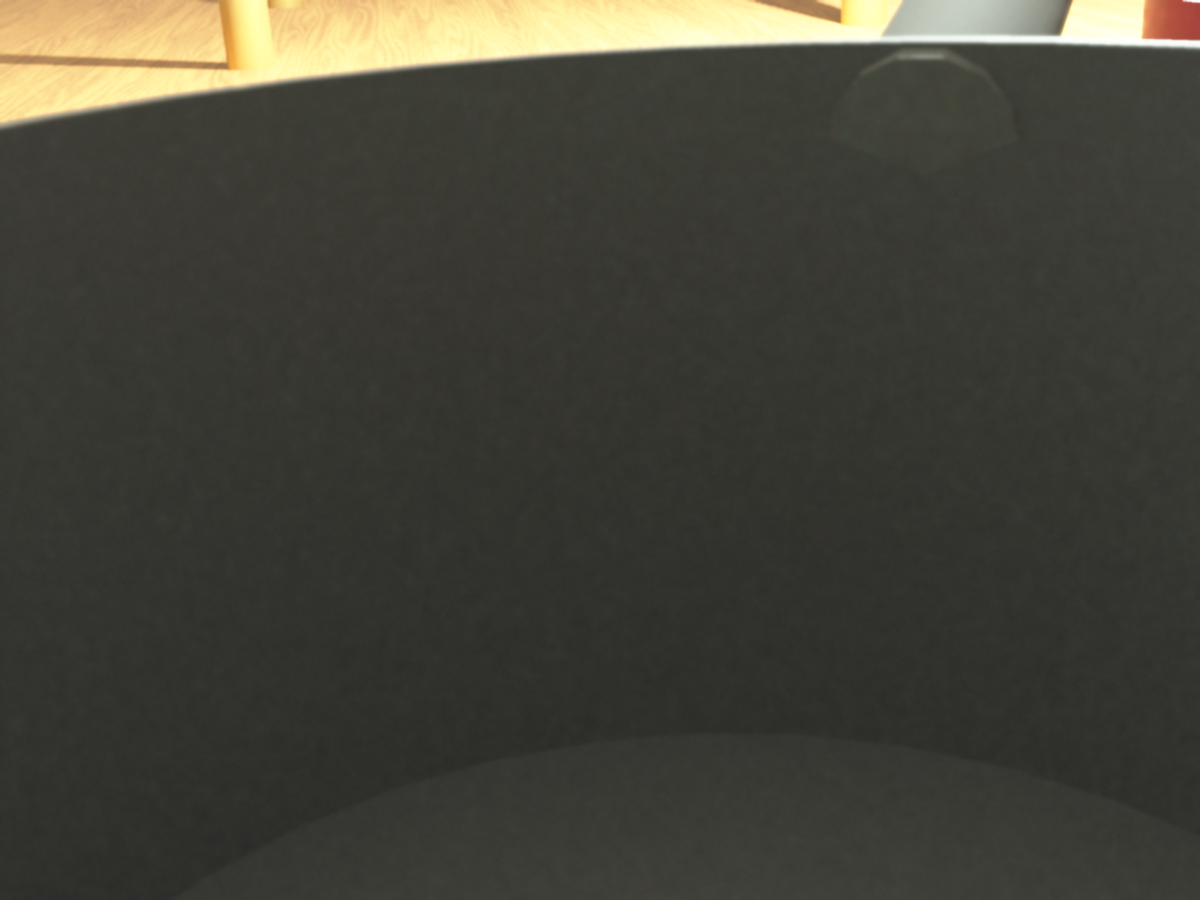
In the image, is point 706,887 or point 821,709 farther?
point 821,709

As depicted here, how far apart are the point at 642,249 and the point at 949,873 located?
82 millimetres

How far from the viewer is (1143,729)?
18.3 cm

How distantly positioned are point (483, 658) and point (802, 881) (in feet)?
0.164

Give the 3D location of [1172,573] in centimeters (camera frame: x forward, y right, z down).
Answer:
(17.5, 6.6, 1.4)

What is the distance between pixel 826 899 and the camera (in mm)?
175

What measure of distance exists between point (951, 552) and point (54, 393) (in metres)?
0.107

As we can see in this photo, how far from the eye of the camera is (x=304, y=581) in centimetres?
18.4

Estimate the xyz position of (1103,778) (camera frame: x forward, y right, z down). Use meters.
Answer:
(0.189, 0.062, 0.041)

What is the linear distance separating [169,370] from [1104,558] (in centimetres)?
11.0

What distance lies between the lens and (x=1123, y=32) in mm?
861

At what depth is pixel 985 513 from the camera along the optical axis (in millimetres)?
187

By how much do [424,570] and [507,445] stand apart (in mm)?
19

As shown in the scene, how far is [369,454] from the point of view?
0.184 metres

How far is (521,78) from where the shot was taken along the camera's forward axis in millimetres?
176

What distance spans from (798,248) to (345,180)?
0.054 metres

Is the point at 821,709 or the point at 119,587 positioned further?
the point at 821,709

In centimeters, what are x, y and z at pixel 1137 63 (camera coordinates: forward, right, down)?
(16.1, 5.7, -4.1)

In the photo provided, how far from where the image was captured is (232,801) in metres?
0.185

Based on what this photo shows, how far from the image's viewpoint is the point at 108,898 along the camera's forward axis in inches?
6.81
